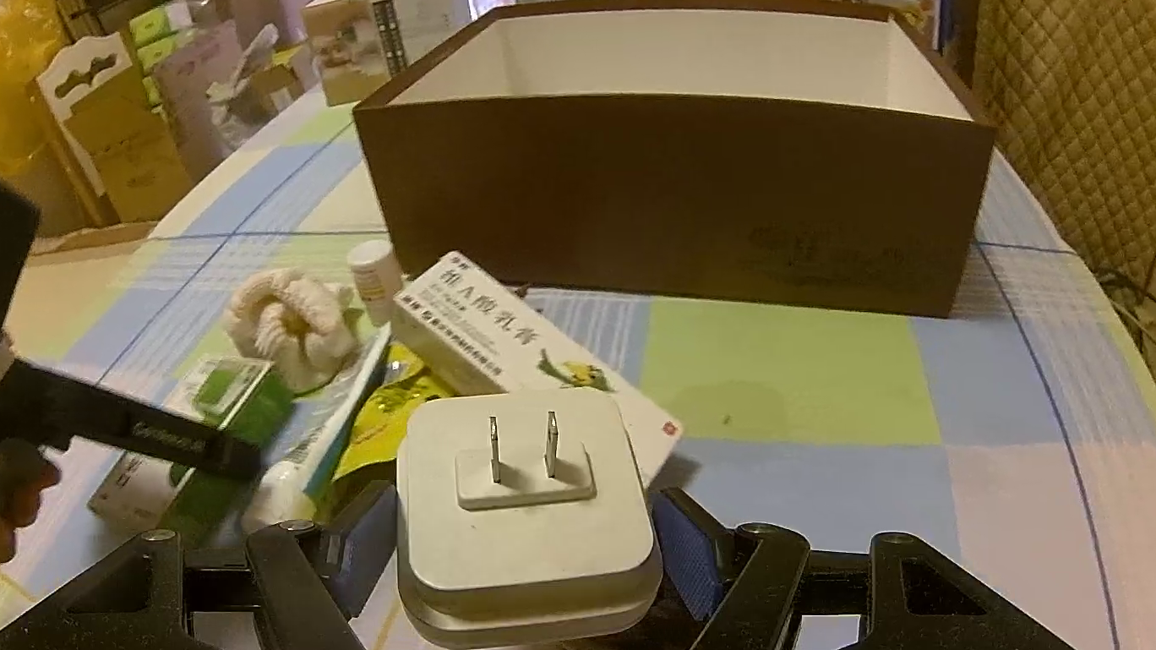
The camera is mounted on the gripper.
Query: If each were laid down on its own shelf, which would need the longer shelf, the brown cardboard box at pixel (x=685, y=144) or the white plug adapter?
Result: The brown cardboard box.
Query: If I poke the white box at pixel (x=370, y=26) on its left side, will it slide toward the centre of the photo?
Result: Yes.
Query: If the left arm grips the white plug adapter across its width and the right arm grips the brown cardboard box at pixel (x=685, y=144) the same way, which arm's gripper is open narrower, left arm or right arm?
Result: Left arm.
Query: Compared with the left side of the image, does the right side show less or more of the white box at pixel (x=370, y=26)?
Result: Less.
